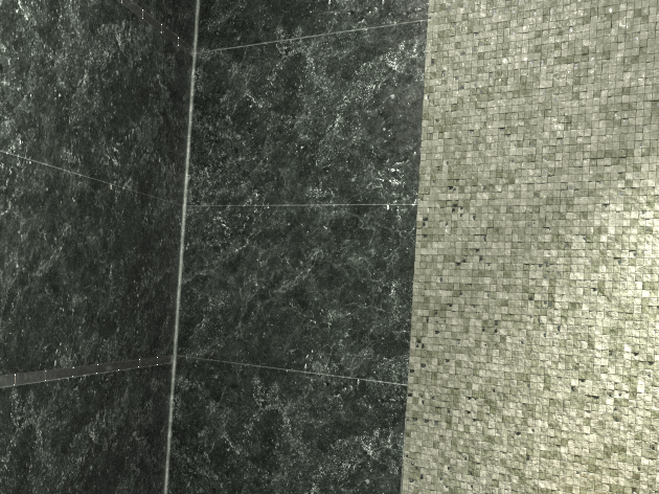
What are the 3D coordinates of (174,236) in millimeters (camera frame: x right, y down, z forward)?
(-553, -37, 3354)

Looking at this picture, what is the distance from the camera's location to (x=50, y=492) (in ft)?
8.47

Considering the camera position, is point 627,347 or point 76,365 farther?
point 76,365

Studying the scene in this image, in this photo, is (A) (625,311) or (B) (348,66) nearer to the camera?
(A) (625,311)

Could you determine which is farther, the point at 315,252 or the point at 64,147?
the point at 315,252

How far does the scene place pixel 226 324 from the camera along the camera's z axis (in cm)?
325

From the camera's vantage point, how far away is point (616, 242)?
236 centimetres

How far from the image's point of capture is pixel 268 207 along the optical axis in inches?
125

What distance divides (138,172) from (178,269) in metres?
0.49

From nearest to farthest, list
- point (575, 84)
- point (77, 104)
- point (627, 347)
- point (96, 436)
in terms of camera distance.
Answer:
point (627, 347)
point (575, 84)
point (77, 104)
point (96, 436)

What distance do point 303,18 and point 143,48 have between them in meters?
0.53

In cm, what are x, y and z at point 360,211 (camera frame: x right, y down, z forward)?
(10, -11, 291)

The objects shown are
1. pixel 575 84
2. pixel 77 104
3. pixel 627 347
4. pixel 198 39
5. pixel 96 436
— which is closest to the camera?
pixel 627 347

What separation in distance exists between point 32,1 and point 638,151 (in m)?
1.59

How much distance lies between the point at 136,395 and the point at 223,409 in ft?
1.01

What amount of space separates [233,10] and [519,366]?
1682 mm

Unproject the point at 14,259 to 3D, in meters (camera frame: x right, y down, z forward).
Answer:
(-0.79, 0.03, 2.37)

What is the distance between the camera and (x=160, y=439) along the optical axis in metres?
3.31

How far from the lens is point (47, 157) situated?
2.51 meters

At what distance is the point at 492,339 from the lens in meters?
2.57

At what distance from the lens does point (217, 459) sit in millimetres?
3223

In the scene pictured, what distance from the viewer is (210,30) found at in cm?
342

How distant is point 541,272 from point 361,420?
0.76 meters
